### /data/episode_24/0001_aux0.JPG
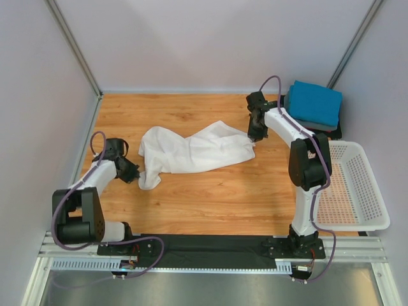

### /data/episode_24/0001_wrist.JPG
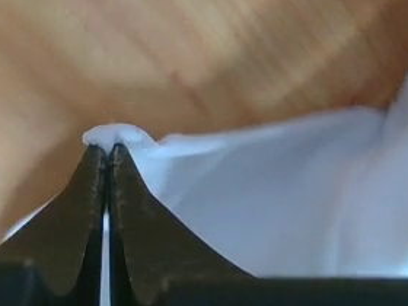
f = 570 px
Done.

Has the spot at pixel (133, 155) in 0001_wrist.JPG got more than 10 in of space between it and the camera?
No.
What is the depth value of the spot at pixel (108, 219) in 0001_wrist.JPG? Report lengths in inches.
Approximately 4.1 in.
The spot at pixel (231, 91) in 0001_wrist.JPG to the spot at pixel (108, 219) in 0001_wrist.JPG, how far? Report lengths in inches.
Approximately 2.9 in.
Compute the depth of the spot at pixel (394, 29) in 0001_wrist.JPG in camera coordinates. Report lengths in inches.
Approximately 7.0 in.
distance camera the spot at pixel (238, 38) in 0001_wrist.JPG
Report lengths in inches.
Approximately 6.1 in.
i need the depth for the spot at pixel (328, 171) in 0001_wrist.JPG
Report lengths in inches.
Approximately 6.9 in.
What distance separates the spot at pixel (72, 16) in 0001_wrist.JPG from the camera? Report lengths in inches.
Approximately 5.1 in.
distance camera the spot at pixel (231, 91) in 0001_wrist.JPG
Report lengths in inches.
Approximately 6.6 in.
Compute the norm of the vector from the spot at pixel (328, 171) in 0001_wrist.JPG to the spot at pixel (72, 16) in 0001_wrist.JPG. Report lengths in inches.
Approximately 3.5 in.
